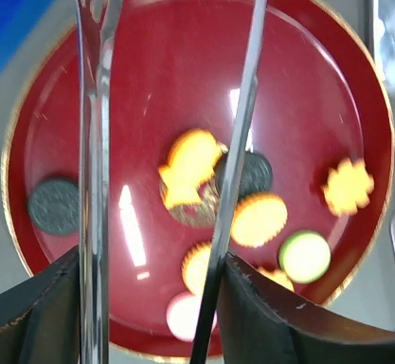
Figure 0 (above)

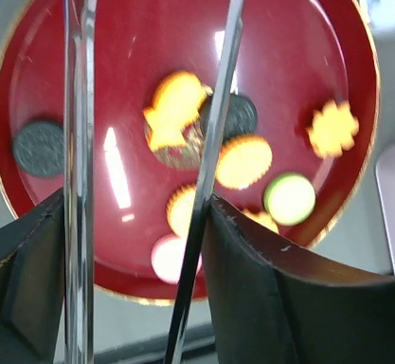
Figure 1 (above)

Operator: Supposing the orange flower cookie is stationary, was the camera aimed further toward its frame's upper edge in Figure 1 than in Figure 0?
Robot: No.
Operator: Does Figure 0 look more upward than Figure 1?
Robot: Yes.
